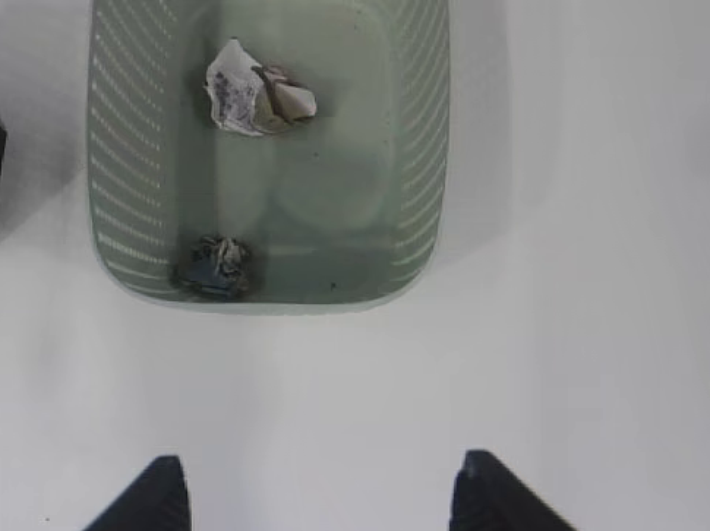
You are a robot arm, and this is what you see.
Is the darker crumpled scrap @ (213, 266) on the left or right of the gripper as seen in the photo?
left
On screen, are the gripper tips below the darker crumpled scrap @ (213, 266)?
yes
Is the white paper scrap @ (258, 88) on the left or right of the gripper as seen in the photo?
left
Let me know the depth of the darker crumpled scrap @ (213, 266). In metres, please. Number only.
0.374
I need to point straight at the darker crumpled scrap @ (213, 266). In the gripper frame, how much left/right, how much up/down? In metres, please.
left by 0.049 and down by 0.055
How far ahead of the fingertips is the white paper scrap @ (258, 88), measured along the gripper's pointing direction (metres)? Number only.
0.293
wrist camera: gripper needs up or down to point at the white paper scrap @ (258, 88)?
up
